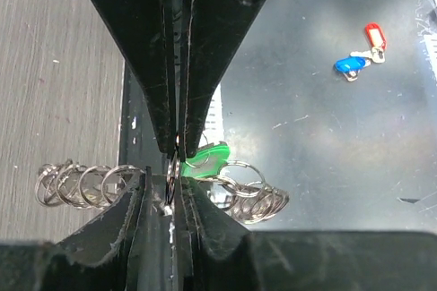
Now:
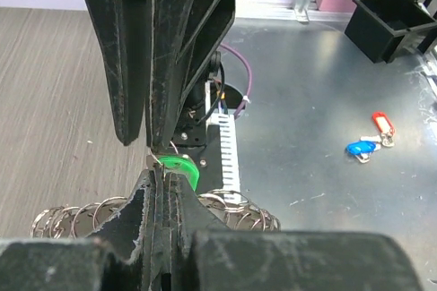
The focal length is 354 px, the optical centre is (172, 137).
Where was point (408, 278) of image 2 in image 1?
on the gripper
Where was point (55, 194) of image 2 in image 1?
[22, 123]
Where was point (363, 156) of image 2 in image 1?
[352, 74]
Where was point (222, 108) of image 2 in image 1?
hidden
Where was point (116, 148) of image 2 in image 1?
[86, 67]
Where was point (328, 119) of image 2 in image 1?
[319, 31]
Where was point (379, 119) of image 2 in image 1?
[372, 31]
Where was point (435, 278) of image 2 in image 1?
[404, 197]
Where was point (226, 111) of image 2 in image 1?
hidden
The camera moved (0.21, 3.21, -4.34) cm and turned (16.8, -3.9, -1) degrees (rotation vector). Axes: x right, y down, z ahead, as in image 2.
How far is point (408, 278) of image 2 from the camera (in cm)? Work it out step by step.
Match in image 1: it moves with the camera, so can't triangulate
Depth by eye ≈ 3.5 cm
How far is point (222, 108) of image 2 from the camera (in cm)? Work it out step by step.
Match in image 1: hidden, so can't triangulate
Depth by eye ≈ 60.4 cm
